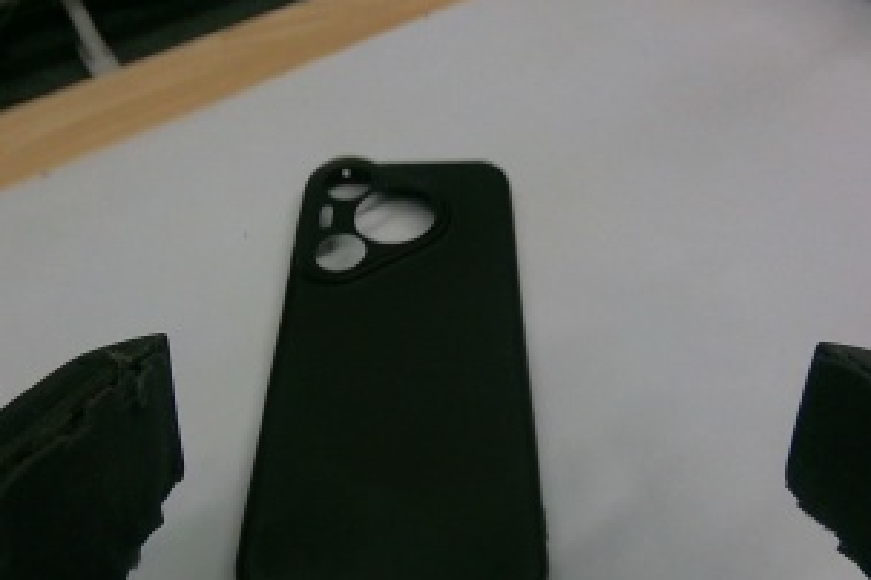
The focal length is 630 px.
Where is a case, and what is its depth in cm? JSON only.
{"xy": [398, 412], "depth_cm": 17.6}
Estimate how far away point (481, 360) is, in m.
0.185
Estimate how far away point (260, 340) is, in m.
0.206
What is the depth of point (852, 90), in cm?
27.3
